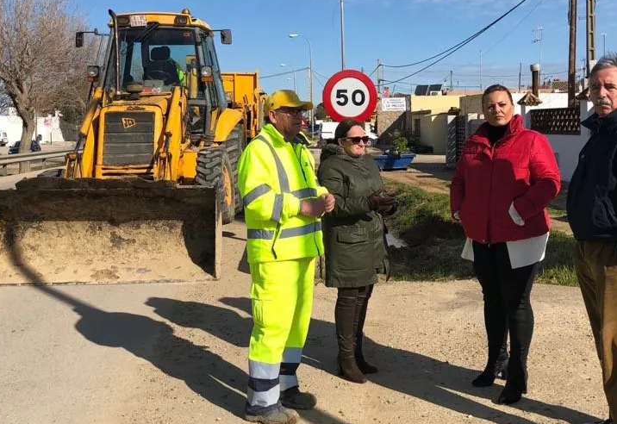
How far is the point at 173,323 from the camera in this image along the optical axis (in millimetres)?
5723

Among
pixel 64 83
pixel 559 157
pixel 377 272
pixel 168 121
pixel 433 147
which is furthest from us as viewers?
pixel 433 147

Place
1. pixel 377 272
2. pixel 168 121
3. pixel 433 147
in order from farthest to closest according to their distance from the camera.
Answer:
pixel 433 147, pixel 168 121, pixel 377 272

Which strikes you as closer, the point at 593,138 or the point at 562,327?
the point at 593,138

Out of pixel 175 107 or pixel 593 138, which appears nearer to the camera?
pixel 593 138

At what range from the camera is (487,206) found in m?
3.80

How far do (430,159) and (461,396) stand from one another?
26.6 m

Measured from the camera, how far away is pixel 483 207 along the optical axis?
382 cm

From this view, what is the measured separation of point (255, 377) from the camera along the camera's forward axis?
3702 mm

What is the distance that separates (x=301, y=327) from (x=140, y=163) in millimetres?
5219

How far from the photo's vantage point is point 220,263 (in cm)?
680

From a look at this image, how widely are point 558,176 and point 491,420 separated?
1451 mm

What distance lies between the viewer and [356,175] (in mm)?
4151

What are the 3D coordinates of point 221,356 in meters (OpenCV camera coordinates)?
(-0.63, 1.05, 4.89)

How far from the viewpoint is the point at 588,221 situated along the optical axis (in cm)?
304

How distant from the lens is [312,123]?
188 feet

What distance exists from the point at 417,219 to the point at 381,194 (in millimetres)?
8365

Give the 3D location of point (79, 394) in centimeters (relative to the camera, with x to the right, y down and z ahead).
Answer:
(-143, 114, 426)

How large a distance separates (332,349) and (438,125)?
31.9 m

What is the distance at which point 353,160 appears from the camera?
426 centimetres

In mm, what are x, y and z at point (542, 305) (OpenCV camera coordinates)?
(2030, 812, 5601)

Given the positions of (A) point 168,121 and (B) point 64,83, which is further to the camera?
(B) point 64,83

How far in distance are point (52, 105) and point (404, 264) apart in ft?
79.6
